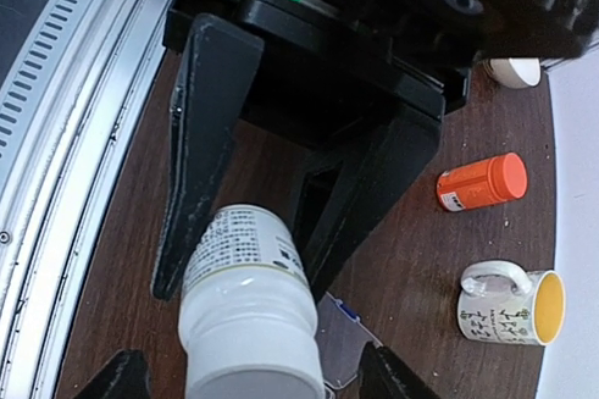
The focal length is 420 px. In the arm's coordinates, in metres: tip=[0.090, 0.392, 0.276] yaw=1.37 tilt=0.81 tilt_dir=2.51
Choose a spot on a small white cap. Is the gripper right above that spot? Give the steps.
Small white cap: pixel (254, 366)
Spot straight below the gripper: (254, 371)
Gap right in the image ≈ -0.011 m
Gap up in the image ≈ 0.007 m
Image right, in the arm's axes = (cos(yaw), sin(yaw)) = (cos(1.37), sin(1.37)) = (0.199, 0.980)
Image up, in the arm's axes = (-sin(yaw), cos(yaw)) = (-0.980, 0.199)
Move = gap right × image right + gap up × image up = -0.011 × (0.199, 0.980) + 0.007 × (-0.980, 0.199) = (-0.009, -0.009) m
Goal = tip + move = (0.090, 0.392) + (-0.009, -0.009) = (0.081, 0.383) m
Distance to move = √((-0.009)² + (-0.009)²) = 0.013 m
Lined up (within 0.02 m)? 0.013 < 0.02, so yes
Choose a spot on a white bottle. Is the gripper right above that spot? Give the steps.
White bottle: pixel (248, 316)
Spot straight below the gripper: (254, 371)
Gap right in the image ≈ -0.008 m
Gap up in the image ≈ 0.016 m
Image right, in the arm's axes = (cos(yaw), sin(yaw)) = (cos(1.37), sin(1.37)) = (0.199, 0.980)
Image up, in the arm's axes = (-sin(yaw), cos(yaw)) = (-0.980, 0.199)
Move = gap right × image right + gap up × image up = -0.008 × (0.199, 0.980) + 0.016 × (-0.980, 0.199) = (-0.017, -0.005) m
Goal = tip + move = (0.090, 0.392) + (-0.017, -0.005) = (0.073, 0.387) m
Distance to move = √((-0.017)² + (-0.005)²) = 0.018 m
Lined up (within 0.02 m)? 0.018 < 0.02, so yes
